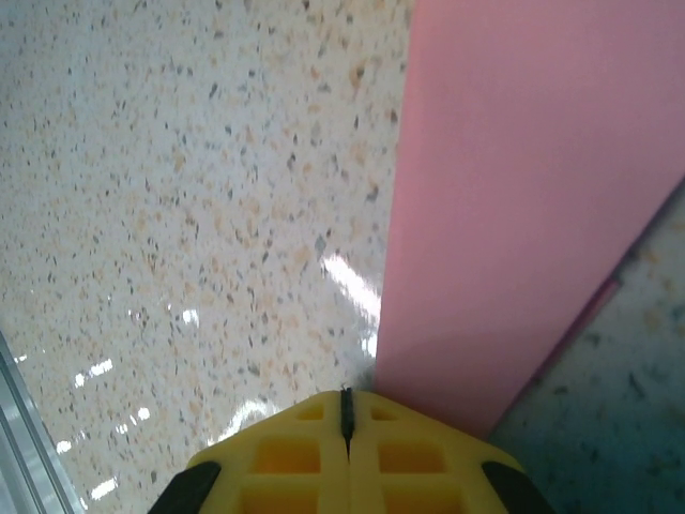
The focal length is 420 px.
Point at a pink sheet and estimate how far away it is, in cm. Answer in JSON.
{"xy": [543, 134], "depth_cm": 7.0}
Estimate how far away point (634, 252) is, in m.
0.064
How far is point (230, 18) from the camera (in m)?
0.109
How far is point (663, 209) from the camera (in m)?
0.062
